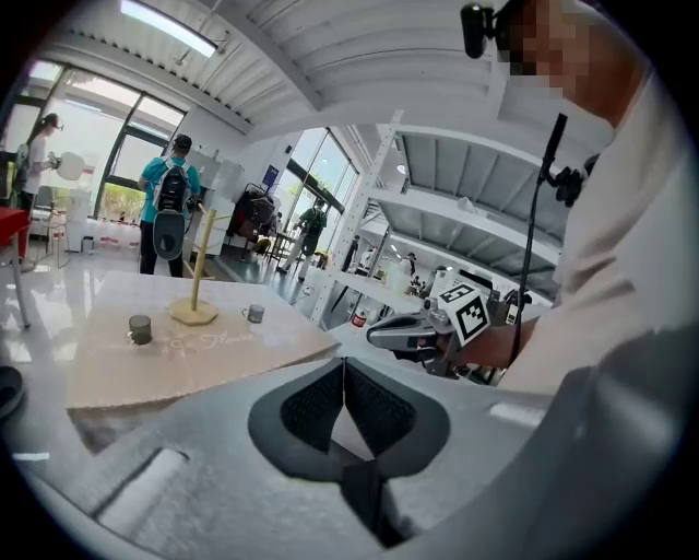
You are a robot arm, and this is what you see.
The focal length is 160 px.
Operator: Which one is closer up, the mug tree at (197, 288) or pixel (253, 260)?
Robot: the mug tree at (197, 288)
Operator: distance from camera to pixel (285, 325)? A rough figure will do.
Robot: 63 cm
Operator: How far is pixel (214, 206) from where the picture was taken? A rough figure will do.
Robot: 223 cm
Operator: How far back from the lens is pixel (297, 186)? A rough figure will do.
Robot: 421 cm
